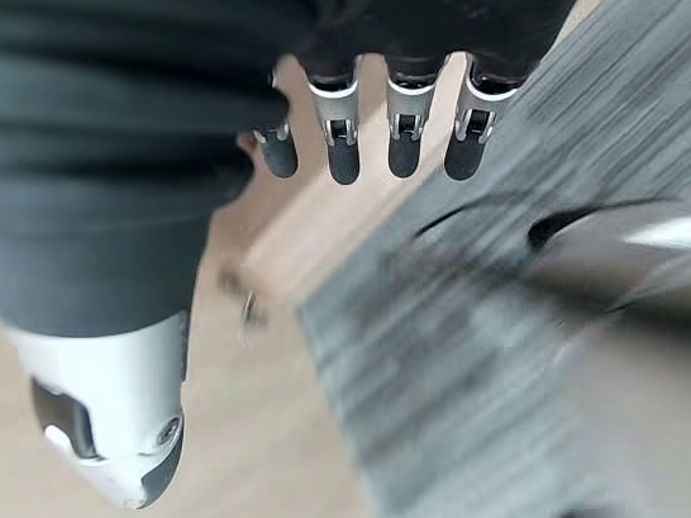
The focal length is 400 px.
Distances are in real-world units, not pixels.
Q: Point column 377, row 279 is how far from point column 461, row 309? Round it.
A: 13 cm
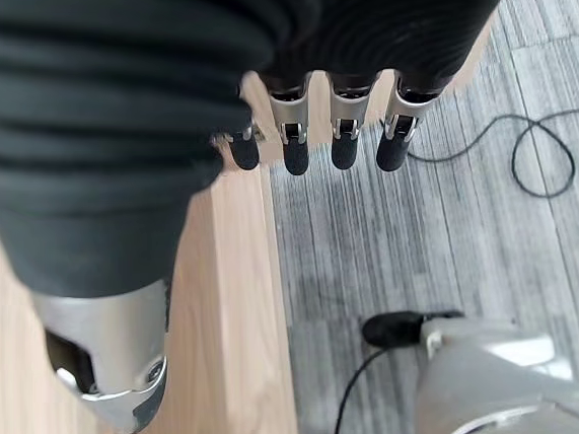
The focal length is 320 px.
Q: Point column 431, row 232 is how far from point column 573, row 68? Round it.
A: 41 cm
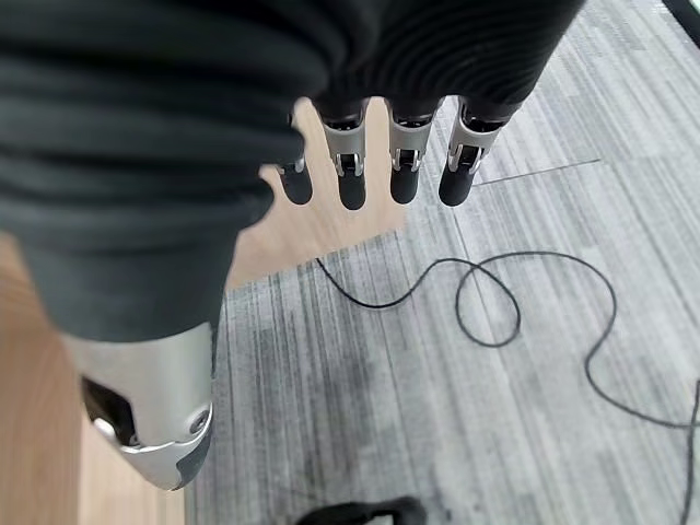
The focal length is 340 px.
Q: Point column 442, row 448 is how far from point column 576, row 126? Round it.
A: 66 cm
